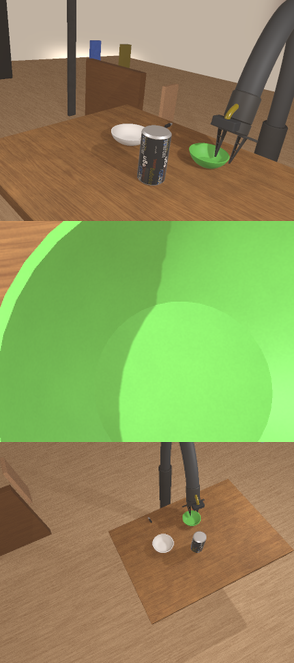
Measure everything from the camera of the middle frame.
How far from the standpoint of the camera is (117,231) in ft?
0.31

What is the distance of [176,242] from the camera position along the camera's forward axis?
10.4cm

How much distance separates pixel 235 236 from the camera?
0.10 meters

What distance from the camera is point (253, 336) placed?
0.12 metres

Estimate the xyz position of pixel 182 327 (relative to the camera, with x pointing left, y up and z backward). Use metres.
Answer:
(-0.011, 0.001, -0.114)

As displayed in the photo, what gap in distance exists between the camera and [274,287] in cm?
11.0

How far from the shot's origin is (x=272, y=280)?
10.9cm

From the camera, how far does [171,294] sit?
11.4cm

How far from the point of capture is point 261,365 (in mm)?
116

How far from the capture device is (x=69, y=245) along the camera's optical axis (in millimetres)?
86

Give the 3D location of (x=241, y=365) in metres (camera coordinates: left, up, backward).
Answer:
(-0.029, -0.011, -0.115)
